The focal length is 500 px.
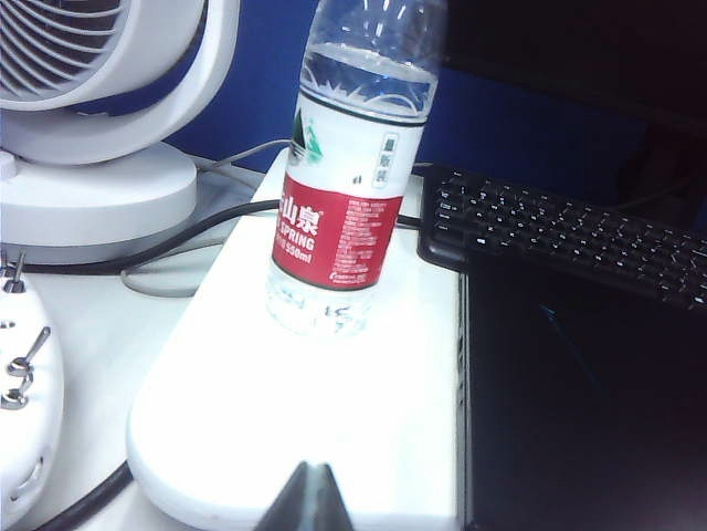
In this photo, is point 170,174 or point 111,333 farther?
point 170,174

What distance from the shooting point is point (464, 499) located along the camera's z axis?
190 millimetres

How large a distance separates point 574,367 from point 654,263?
22.4 centimetres

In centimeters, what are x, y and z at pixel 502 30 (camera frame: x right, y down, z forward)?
(11.1, -18.9, 40.2)

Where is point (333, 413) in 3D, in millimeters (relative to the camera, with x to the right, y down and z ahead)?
(-14, 66, 228)

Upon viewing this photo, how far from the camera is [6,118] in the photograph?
1.175ft

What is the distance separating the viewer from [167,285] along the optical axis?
0.365 m

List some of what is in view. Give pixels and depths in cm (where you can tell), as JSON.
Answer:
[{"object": "white fan", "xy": [99, 111]}, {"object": "lid", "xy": [586, 409], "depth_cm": 24.3}, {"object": "water bottle", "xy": [348, 177]}]

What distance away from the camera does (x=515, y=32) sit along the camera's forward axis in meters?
0.403

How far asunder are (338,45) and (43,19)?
0.214 metres

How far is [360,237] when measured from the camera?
0.240 m

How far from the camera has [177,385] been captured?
21.7 centimetres

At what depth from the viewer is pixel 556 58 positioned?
1.351ft

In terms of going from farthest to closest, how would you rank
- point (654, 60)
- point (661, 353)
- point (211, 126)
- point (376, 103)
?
point (211, 126), point (654, 60), point (661, 353), point (376, 103)

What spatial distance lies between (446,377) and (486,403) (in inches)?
1.65

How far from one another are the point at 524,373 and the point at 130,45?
0.292 meters

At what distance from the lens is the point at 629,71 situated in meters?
0.415
